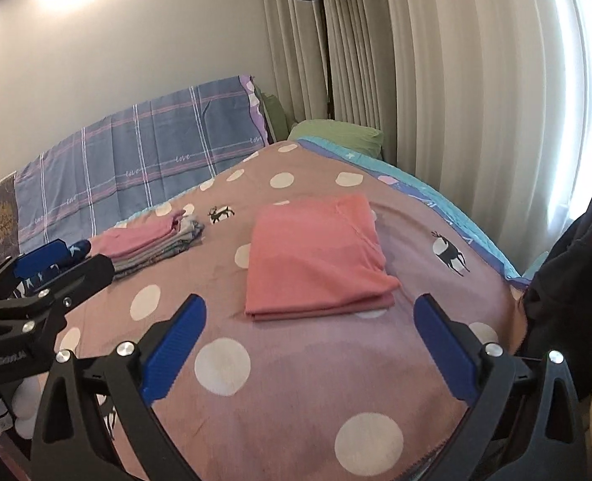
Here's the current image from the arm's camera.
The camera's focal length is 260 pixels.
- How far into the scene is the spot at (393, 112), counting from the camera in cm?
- About 85.7 centimetres.
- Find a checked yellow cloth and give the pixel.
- No checked yellow cloth in this image.
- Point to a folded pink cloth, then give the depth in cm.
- (317, 258), 34.0 centimetres
